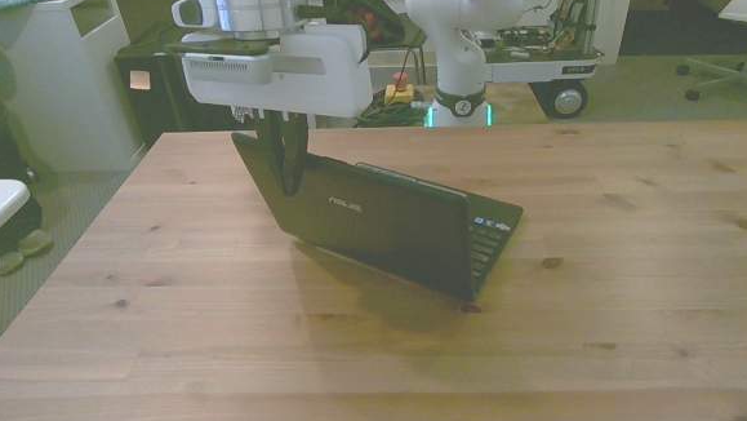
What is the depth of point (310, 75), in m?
0.444
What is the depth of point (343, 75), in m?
0.429
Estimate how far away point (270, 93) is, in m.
0.470
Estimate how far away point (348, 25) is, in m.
0.424
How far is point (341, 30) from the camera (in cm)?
42.6
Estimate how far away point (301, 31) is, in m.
0.432
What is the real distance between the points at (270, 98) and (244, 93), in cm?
3.0
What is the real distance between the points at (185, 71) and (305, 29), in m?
0.150
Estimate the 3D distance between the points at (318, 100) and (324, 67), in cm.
3.0
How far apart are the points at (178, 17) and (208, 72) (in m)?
0.057
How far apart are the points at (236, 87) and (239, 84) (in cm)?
0.5
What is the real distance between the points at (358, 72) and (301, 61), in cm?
5.4
